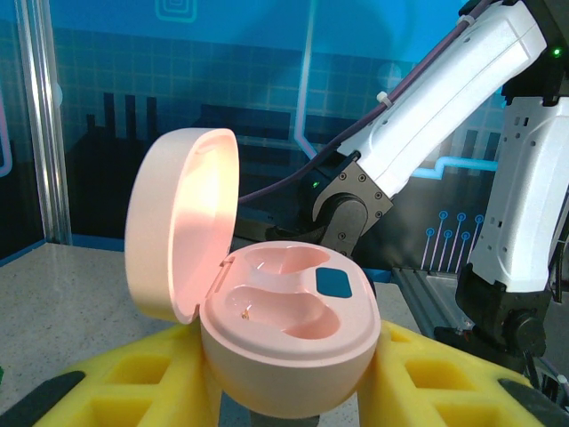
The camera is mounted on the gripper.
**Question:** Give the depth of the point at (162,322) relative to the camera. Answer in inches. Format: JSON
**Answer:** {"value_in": 19.2}

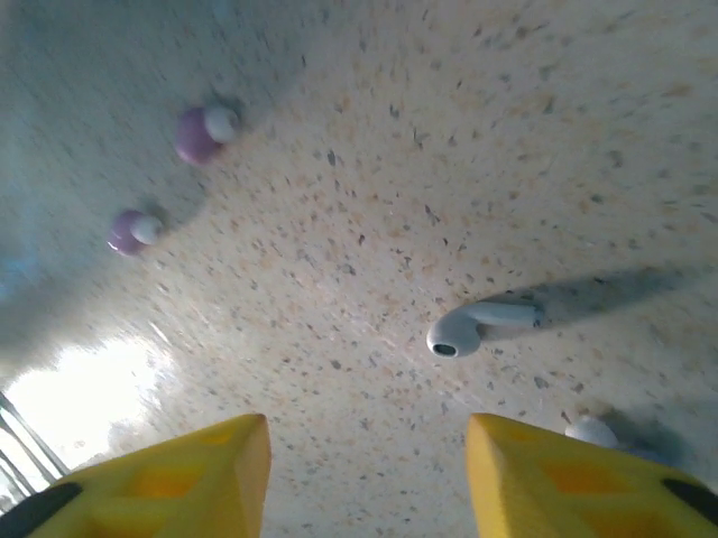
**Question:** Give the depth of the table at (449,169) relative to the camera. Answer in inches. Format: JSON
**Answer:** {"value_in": 5.2}

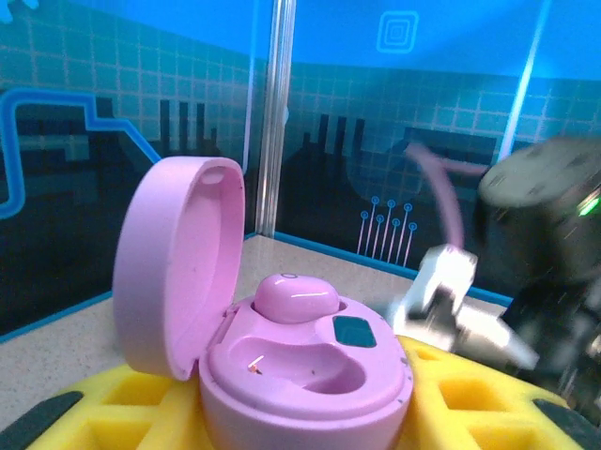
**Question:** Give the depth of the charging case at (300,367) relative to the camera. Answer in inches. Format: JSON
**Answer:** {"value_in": 2.7}

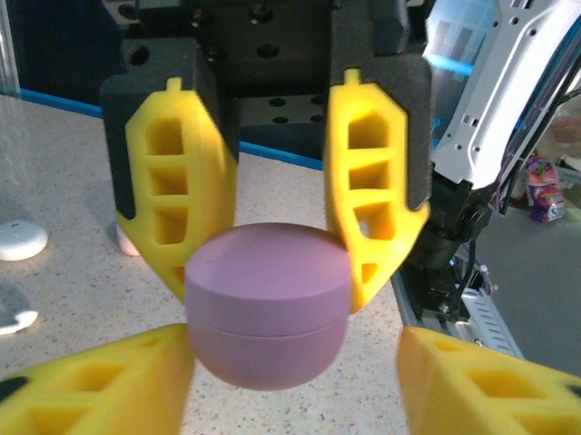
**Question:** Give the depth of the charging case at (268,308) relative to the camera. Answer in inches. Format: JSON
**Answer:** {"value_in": 2.8}

